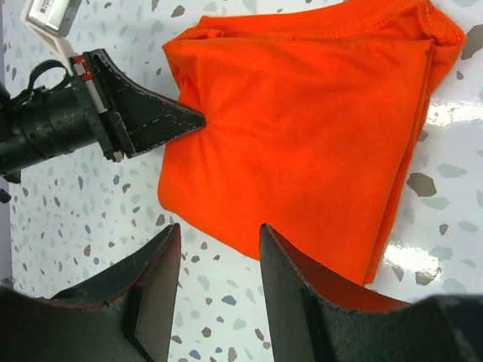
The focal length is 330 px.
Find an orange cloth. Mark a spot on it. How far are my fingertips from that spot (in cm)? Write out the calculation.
Where the fingertips would meet: pixel (219, 230), depth ~ 14.9 cm
Orange cloth: pixel (313, 98), depth ~ 26.6 cm
Ahead = object depth - fingertip depth = 26.6 - 14.9 = 11.7 cm
Right of the fingertips ~ 7.5 cm
Down from the fingertips ~ -9.3 cm
Straight-line distance = sqrt(ahead**2 + right**2 + down**2) = sqrt(11.7**2 + 7.5**2 + (-9.3)**2) = 16.7 cm
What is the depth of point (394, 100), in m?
0.23
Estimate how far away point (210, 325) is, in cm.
39.1
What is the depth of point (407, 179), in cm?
25.1
